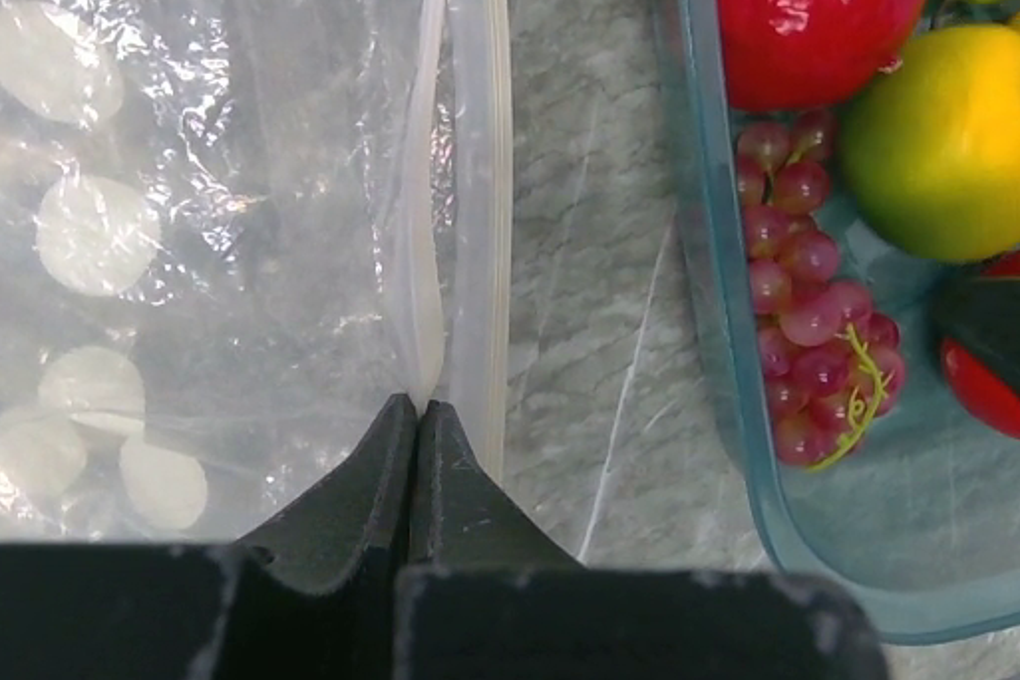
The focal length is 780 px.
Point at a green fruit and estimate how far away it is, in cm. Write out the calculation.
Position in the image: (957, 164)
Edge pixels: (918, 39), (990, 256)
Size in the image = sqrt((990 - 918)^2 + (256 - 39)^2) = 229 px
Real size: about 7.2 cm
Distance = focal length * real size / size in the image = 780 * 7.2 / 229 = 24.5 cm
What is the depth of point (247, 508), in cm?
26.3
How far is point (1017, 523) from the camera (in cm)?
36.1
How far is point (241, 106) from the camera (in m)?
0.232
